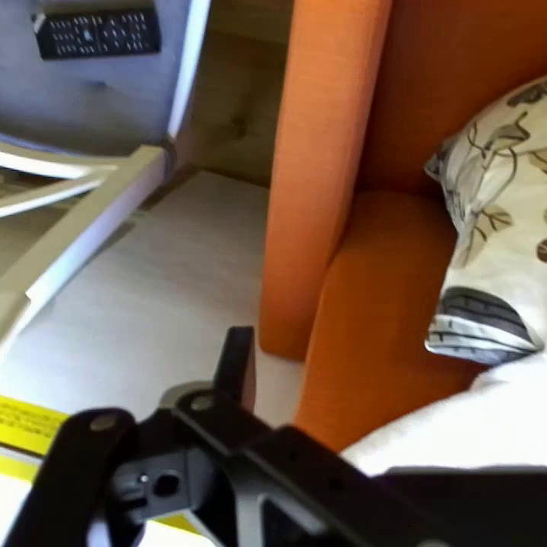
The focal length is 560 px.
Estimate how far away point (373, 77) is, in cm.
55.7
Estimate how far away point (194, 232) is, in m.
0.97
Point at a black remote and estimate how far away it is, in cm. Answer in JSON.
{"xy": [102, 35], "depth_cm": 69.1}
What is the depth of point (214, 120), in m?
1.20
